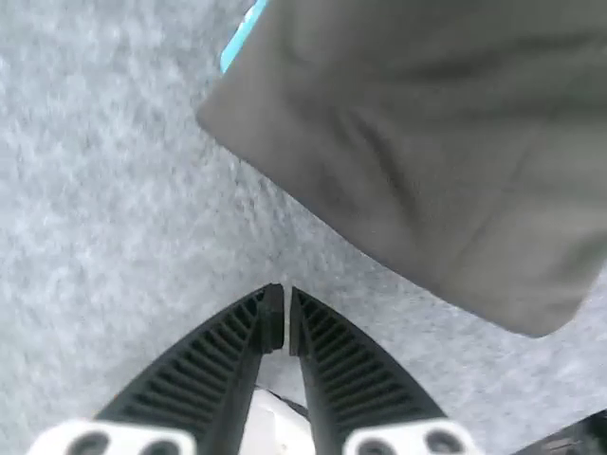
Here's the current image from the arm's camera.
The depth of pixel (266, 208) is 22.8 centimeters.
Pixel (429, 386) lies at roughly 25.3 centimeters from the camera.
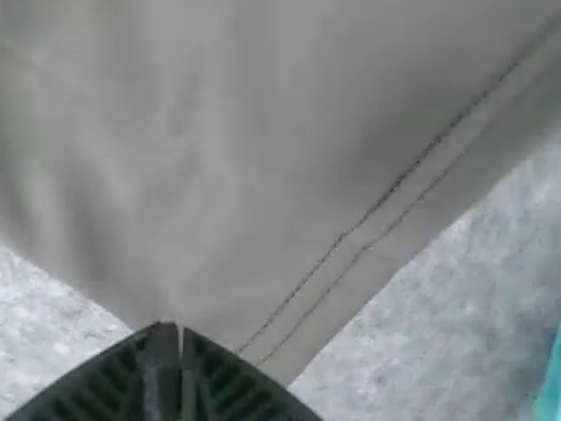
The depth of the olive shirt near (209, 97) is 18.8 centimeters.
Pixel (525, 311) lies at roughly 22.1 centimeters from the camera.
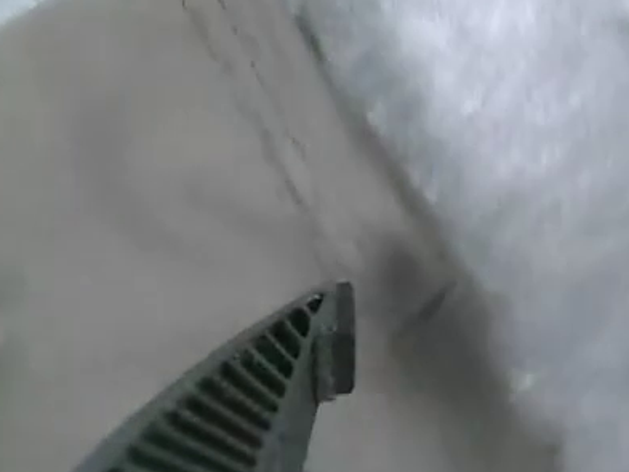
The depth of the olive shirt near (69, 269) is 15.5 centimeters.
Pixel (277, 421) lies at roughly 9.8 centimeters from the camera.
